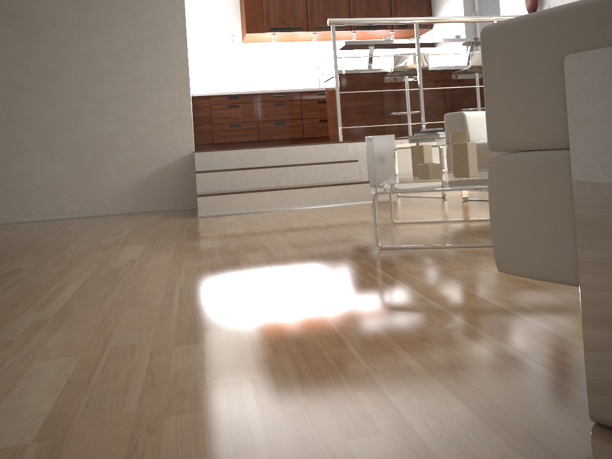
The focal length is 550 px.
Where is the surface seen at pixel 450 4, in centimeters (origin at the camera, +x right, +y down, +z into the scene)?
(195, -301, 709)

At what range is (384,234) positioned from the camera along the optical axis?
2508 mm

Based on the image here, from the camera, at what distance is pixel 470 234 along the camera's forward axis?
7.68 ft

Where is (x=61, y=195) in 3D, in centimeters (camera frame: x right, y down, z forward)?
(-187, -26, 424)

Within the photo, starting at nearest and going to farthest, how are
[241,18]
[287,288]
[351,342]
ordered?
[351,342], [287,288], [241,18]

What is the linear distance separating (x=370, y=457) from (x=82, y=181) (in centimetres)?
398

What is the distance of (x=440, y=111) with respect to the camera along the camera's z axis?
20.0ft

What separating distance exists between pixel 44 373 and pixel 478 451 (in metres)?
0.82

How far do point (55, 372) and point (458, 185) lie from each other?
146 centimetres

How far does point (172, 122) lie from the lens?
14.2 ft

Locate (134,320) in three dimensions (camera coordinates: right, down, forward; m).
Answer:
(-0.43, 0.22, 1.45)

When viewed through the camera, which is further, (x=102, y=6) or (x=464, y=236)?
(x=102, y=6)

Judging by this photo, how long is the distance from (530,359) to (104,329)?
0.96 metres

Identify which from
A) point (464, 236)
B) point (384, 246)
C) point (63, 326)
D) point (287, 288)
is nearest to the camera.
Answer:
point (63, 326)

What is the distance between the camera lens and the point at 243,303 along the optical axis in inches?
60.3

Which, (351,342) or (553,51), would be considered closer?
(553,51)

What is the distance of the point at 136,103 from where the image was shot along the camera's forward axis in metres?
4.25

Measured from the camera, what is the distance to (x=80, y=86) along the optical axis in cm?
416

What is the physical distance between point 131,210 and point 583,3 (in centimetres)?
405

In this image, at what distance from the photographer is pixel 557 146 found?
2.51 feet

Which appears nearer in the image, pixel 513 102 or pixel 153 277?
pixel 513 102

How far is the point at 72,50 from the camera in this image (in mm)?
4106

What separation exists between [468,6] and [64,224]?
5.53 m
